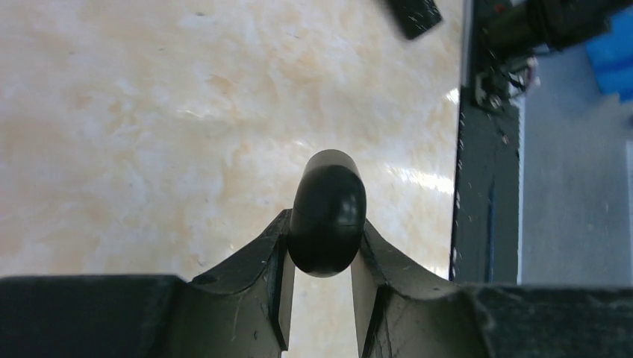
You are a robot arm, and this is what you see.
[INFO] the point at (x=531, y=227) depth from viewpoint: 44.6 cm
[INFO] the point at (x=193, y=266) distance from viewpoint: 23.3 cm
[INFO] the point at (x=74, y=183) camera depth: 20.2 cm
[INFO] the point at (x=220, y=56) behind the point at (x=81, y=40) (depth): 4.6 cm
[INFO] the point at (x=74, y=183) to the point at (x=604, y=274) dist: 73.5 cm
